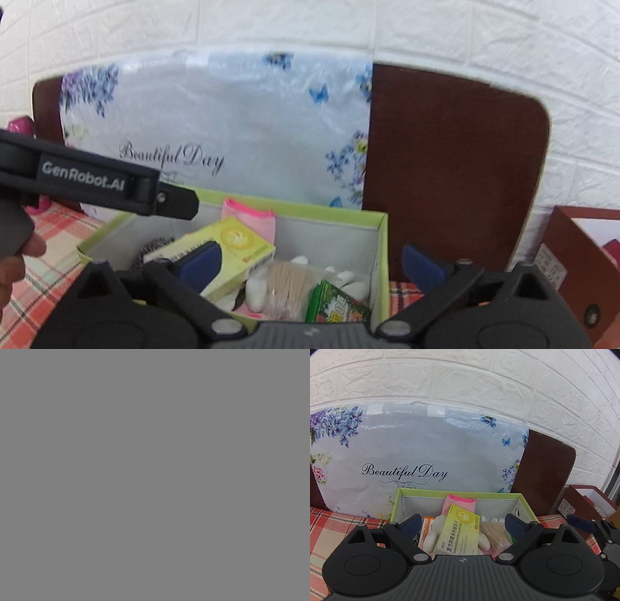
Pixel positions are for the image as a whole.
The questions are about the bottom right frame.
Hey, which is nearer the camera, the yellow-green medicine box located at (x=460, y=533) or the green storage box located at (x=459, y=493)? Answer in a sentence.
It looks like the yellow-green medicine box is nearer.
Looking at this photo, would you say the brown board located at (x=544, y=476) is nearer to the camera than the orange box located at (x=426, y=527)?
nope
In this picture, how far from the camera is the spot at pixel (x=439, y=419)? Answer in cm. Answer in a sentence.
It's roughly 21.8 centimeters from the lens.
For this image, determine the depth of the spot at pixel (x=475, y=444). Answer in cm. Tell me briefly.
Roughly 25.2 centimeters from the viewpoint.
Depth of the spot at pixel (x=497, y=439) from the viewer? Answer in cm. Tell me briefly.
25.6 centimeters or so.
